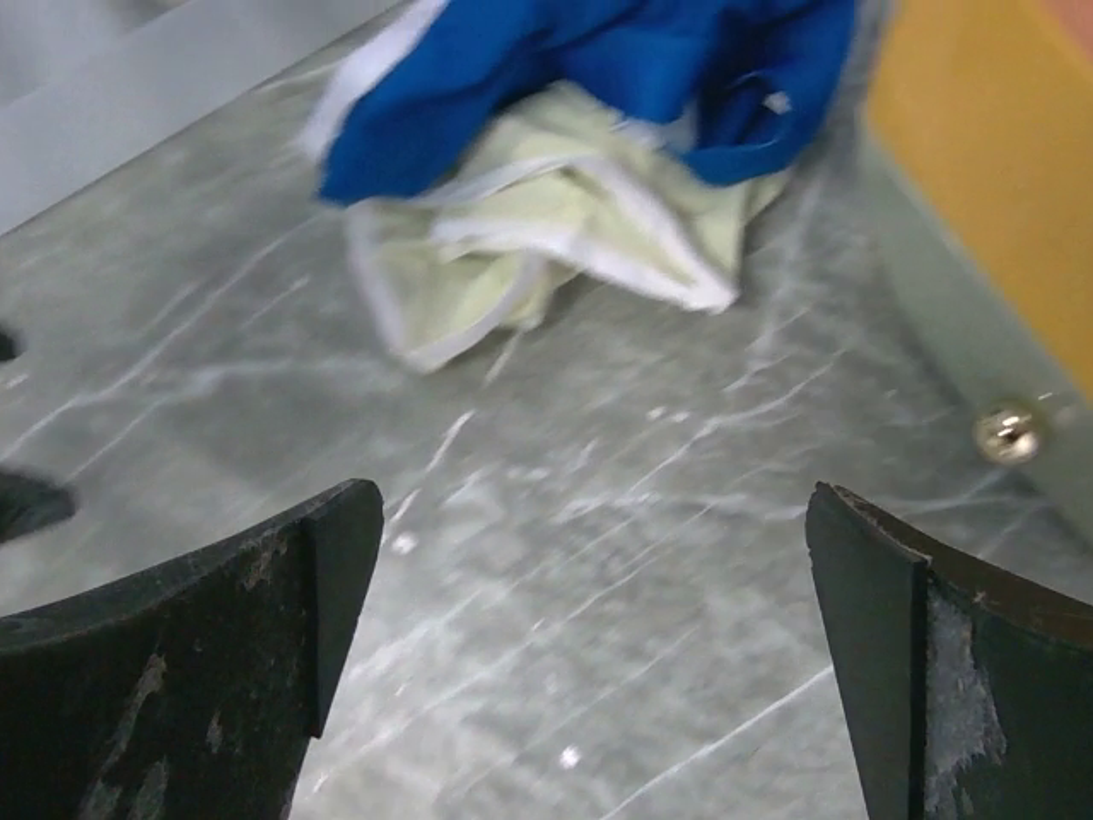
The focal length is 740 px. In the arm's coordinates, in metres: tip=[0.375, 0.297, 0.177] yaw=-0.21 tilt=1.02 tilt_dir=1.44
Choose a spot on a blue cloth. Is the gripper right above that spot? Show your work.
Blue cloth: at (654, 55)
Going straight down, the gripper lands at: (656, 510)
Gap right in the picture ≈ 0.006 m
Gap up in the picture ≈ 0.161 m
Picture right, in the arm's axes = (cos(yaw), sin(yaw)) = (cos(-0.21), sin(-0.21)) = (0.978, -0.208)
Picture up, in the arm's axes = (-sin(yaw), cos(yaw)) = (0.208, 0.978)
Move = gap right · picture right + gap up · picture up = 0.006 · (0.978, -0.208) + 0.161 · (0.208, 0.978) = (0.039, 0.156) m
Target = tip + move = (0.375, 0.297) + (0.039, 0.156) = (0.414, 0.453) m
Distance to move = √(0.039² + 0.156²) = 0.161 m
Lined up (within 0.02 m)? 0.161 ≥ 0.02, so no
